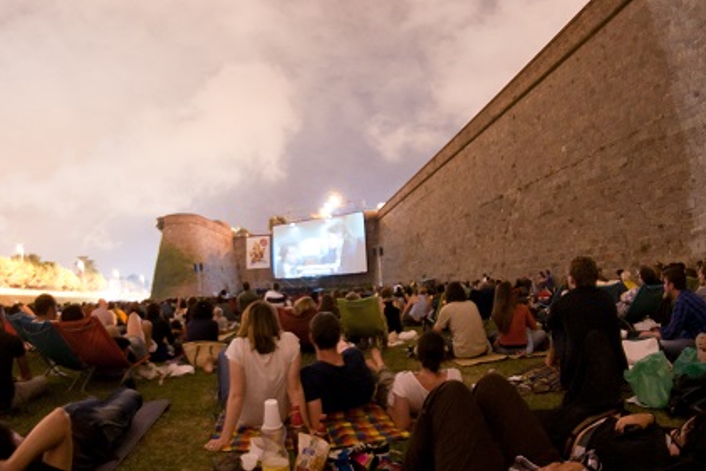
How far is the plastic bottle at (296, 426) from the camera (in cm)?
399.6
